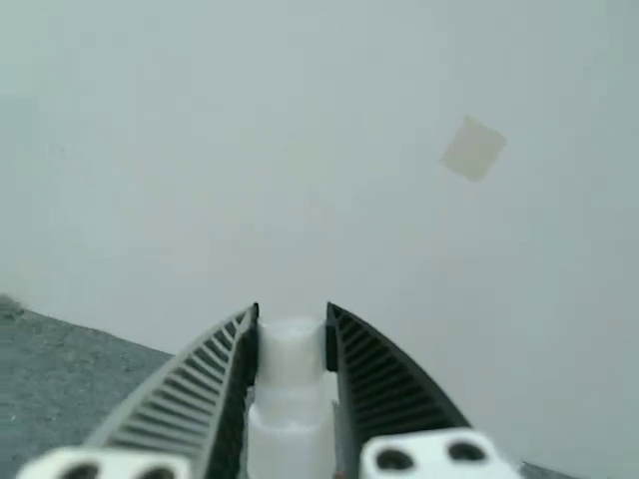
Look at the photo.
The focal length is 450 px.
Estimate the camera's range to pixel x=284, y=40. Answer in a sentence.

From where the picture was taken, pixel x=284, y=40 is about 0.427 m away.

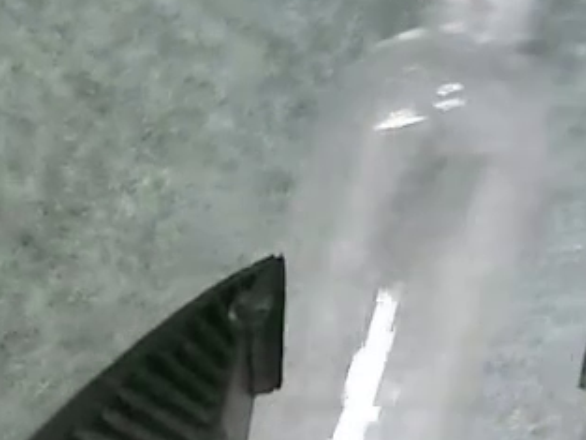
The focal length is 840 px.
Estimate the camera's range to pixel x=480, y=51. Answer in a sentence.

From where the picture was taken, pixel x=480, y=51 is about 0.177 m away.

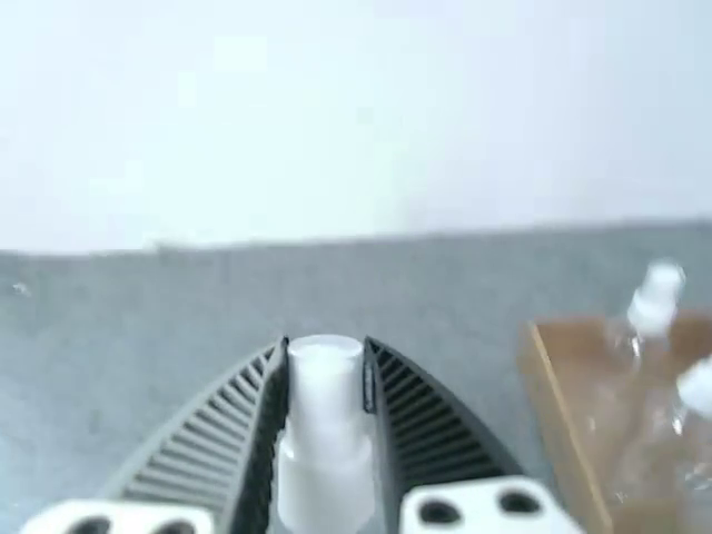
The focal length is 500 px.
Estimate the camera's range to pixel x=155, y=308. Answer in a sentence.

From where the picture was taken, pixel x=155, y=308 is about 0.460 m away.

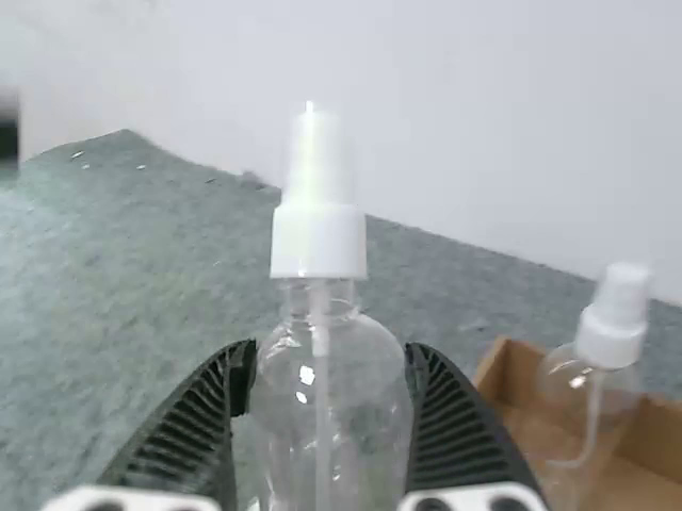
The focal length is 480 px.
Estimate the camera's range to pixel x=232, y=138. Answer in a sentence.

From where the picture was taken, pixel x=232, y=138 is about 0.546 m away.

